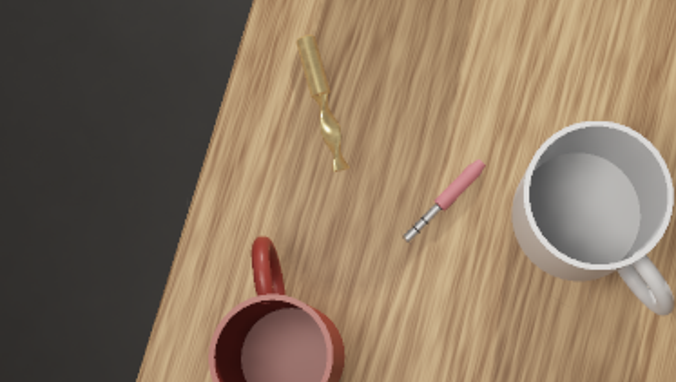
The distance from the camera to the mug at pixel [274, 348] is 837 millimeters.
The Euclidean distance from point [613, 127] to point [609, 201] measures 103 millimeters.
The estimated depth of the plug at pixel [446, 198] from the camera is 837 millimeters.
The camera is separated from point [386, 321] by 839 millimeters.
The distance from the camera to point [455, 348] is 834 millimeters.
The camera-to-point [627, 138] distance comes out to 754 millimeters.
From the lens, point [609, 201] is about 835 millimeters away.
